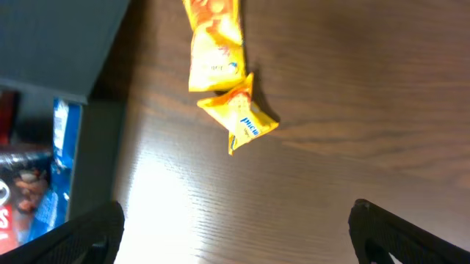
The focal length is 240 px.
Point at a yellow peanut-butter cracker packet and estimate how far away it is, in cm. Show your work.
Position in the image: (232, 109)
Opposite edges: (227, 92), (251, 139)
Span in pixels = sqrt((251 - 227)^2 + (139 - 92)^2) = 53 px
True span: about 5.4 cm
Distance = focal length * true span / span in pixels = 240 * 5.4 / 53 = 24.5 cm
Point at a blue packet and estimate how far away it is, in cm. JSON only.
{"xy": [51, 213], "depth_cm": 22.8}
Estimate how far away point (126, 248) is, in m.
0.301
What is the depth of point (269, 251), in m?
0.304
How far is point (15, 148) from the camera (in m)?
0.241
